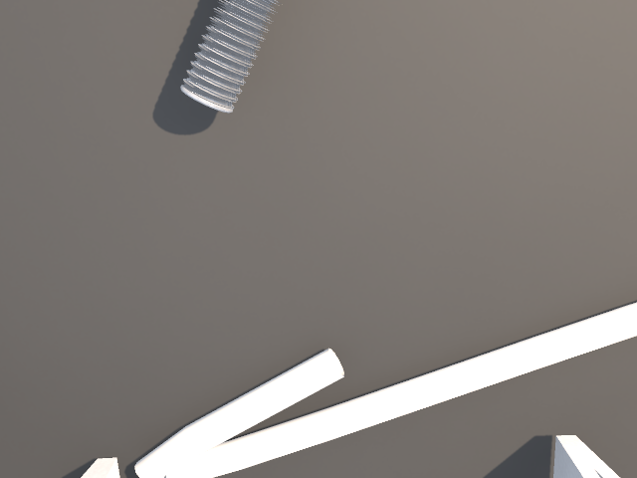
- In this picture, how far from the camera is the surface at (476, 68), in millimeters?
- Estimated at 130 mm.
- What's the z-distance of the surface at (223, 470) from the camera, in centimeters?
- Somewhere near 14.7 cm.
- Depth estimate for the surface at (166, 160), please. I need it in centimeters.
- Roughly 13.4 cm.
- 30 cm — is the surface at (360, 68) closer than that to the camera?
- yes
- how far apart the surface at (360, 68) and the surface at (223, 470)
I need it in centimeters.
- Around 8.5 cm, point to point.
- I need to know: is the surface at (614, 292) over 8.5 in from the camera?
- no
